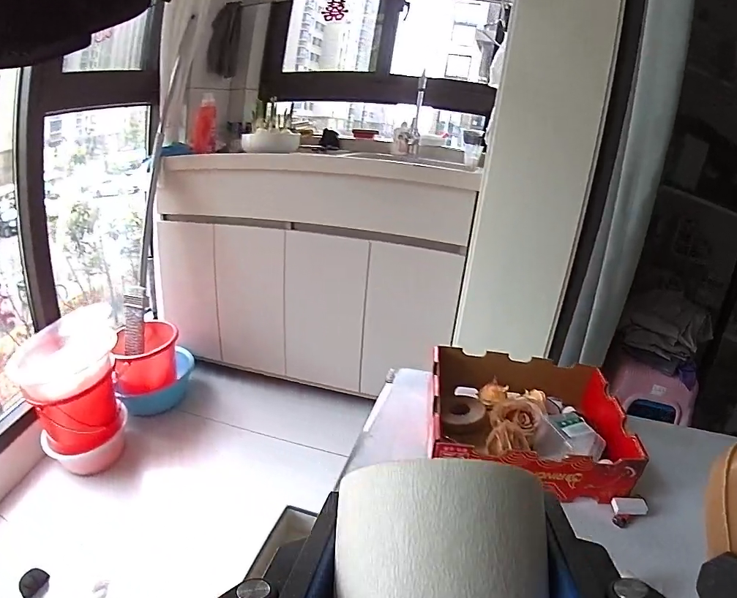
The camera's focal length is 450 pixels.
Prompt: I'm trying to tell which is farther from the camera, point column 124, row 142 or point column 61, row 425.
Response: Of point column 124, row 142 and point column 61, row 425, the more distant from the viewpoint is point column 124, row 142.

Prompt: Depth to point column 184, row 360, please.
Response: The estimated depth of point column 184, row 360 from the camera is 1.60 m.

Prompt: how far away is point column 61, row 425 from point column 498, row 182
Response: The estimated distance from point column 61, row 425 to point column 498, row 182 is 1.38 m.

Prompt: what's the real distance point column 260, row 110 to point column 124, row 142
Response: Measured point to point, point column 260, row 110 and point column 124, row 142 are 0.55 m apart.

